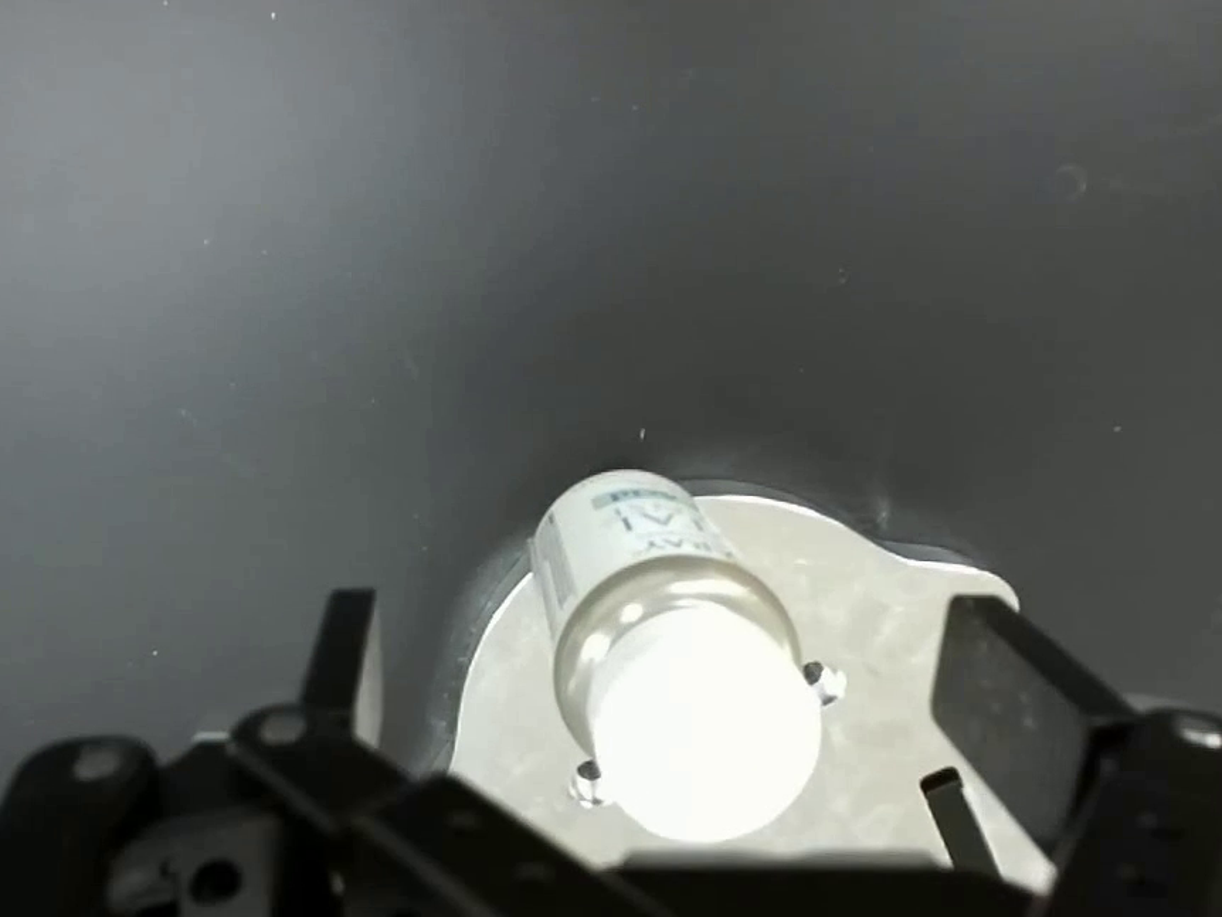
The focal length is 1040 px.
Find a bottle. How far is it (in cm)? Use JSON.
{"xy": [688, 703], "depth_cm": 18.4}
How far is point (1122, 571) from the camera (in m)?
0.312
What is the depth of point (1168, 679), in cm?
32.1
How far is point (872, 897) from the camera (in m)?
0.092
